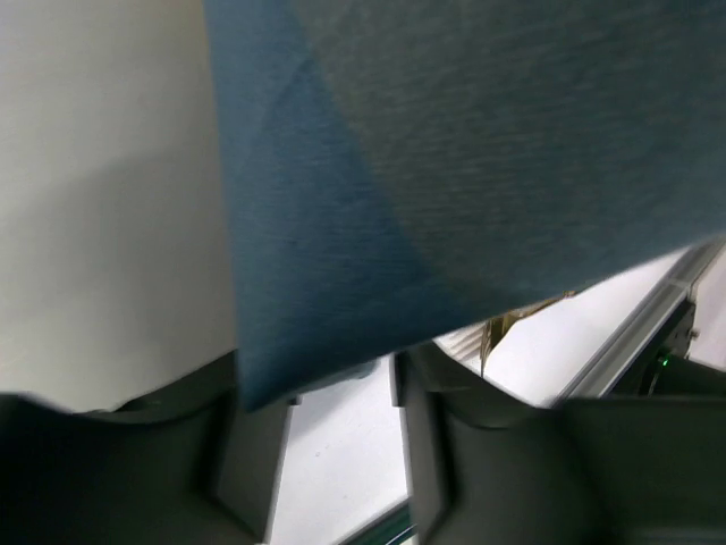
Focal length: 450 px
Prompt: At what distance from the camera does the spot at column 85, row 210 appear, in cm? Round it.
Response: About 11 centimetres.

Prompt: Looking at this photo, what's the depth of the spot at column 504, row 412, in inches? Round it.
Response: Estimated at 3 inches.

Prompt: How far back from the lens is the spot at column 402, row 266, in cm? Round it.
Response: Around 8 centimetres.

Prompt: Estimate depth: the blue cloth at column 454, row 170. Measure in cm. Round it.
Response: Roughly 8 centimetres.

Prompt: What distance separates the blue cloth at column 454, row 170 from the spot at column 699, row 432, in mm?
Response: I get 53 millimetres.

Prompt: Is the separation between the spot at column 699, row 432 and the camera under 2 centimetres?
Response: no

